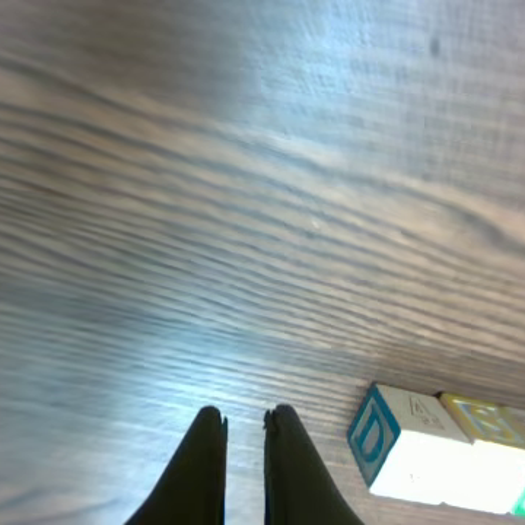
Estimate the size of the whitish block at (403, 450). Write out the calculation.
Physical size ~ 4.4 cm
Edge pixels: (382, 495), (430, 397)
Size in pixels = sqrt((430 - 382)**2 + (495 - 397)**2) = 109 px
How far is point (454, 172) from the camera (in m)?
0.164
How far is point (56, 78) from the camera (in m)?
0.142
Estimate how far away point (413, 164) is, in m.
0.162
